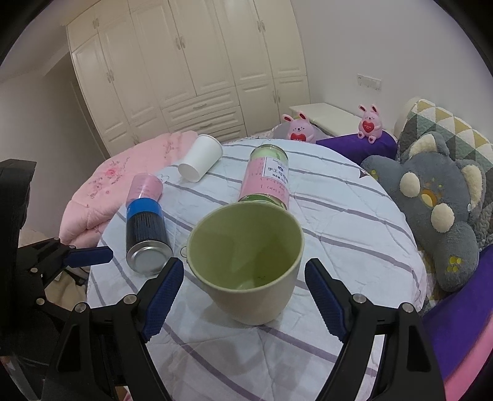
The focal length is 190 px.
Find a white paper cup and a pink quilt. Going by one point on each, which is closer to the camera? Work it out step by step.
White paper cup: pixel (206, 150), depth ≈ 36.7 cm
Pink quilt: pixel (91, 208), depth ≈ 73.8 cm
Comparison: 36.7 < 73.8
Closer: white paper cup
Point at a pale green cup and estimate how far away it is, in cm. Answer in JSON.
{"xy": [245, 250], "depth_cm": 17.3}
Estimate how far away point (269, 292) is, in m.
0.100
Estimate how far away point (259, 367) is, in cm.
12.9
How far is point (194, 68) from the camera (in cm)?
140.5
